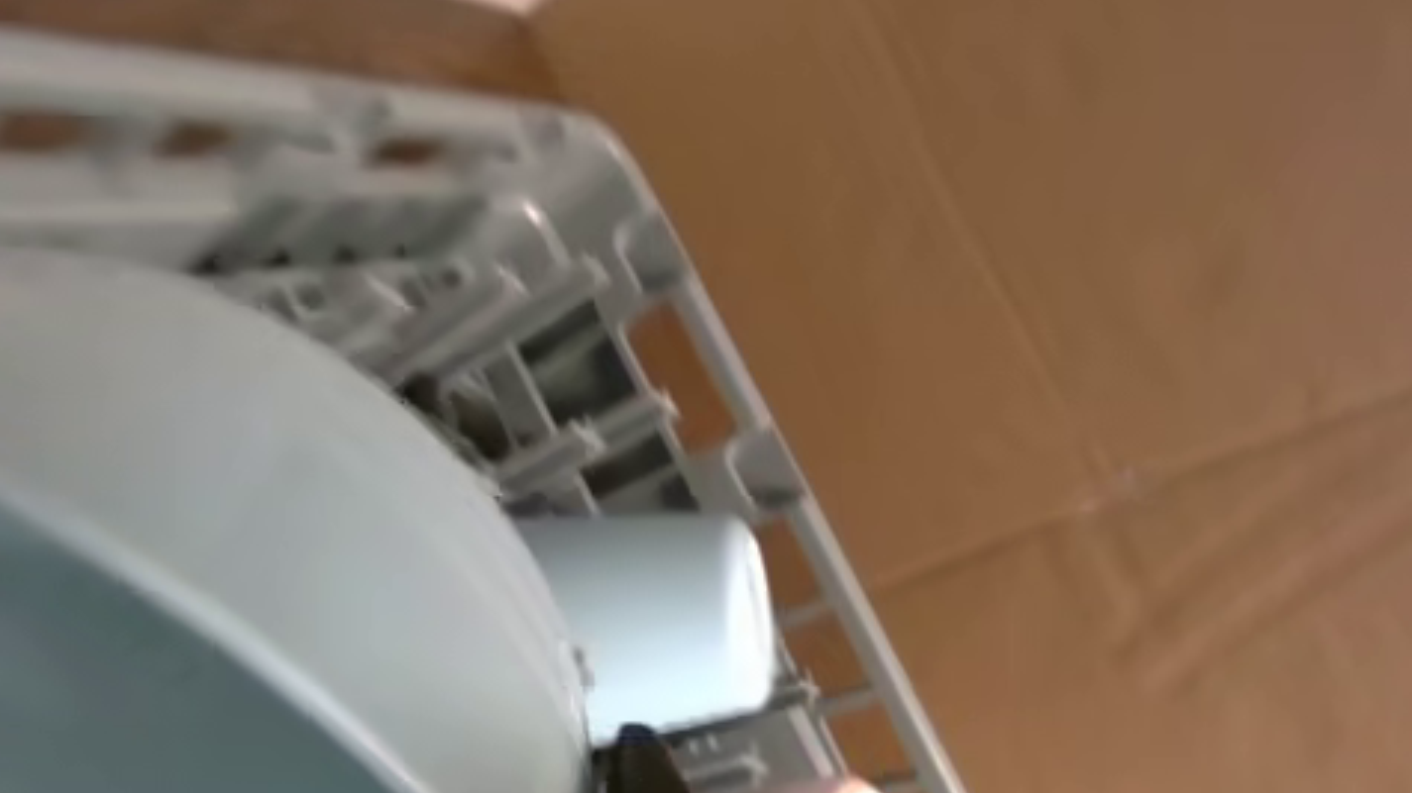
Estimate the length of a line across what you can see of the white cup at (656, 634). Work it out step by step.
Real span: about 6.4 cm
Edges: (636, 516), (673, 732)
Span in pixels = sqrt((673 - 636)^2 + (732 - 516)^2) = 219 px
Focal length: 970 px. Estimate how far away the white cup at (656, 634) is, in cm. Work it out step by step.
Distance from the camera = focal length * real span / span in pixels = 970 * 6.4 / 219 = 28.3 cm
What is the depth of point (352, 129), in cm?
26.3
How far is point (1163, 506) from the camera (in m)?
0.472
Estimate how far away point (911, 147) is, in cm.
49.0
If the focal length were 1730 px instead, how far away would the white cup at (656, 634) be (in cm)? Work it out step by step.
Distance from the camera = focal length * real span / span in pixels = 1730 * 6.4 / 219 = 50.6 cm
